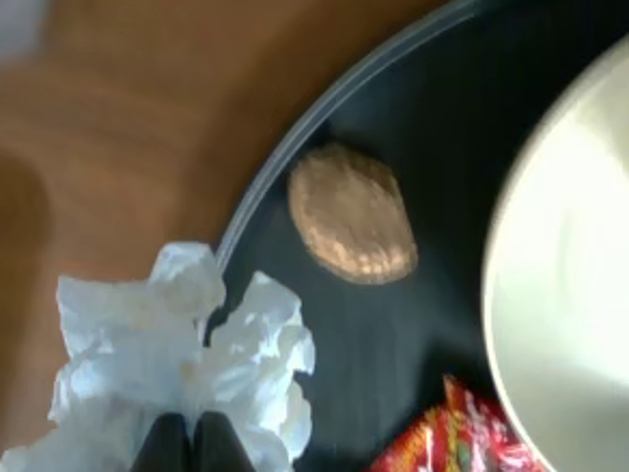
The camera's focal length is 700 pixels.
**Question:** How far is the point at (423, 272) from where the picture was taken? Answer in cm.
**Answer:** 29.9 cm.

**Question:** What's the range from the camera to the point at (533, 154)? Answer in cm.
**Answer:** 26.7 cm.

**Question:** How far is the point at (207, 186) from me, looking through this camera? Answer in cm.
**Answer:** 28.8 cm.

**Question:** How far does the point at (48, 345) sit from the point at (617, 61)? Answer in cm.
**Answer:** 25.4 cm.

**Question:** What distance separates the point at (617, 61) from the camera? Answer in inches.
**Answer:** 10.5 in.

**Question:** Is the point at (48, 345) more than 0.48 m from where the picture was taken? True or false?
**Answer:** False.

